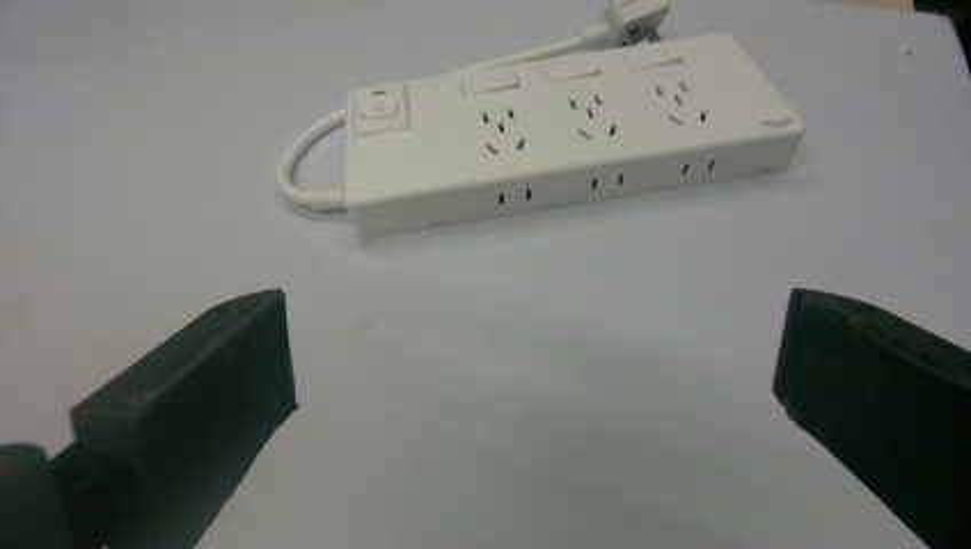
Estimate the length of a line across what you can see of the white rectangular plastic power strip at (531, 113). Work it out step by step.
Actual size ≈ 24.9 cm
Endpoints: (284, 154), (761, 75)
Size in pixels = √((761 - 284)² + (154 - 75)²) = 483 px
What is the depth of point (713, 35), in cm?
26.9
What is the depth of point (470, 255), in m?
0.226
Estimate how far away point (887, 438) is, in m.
0.071
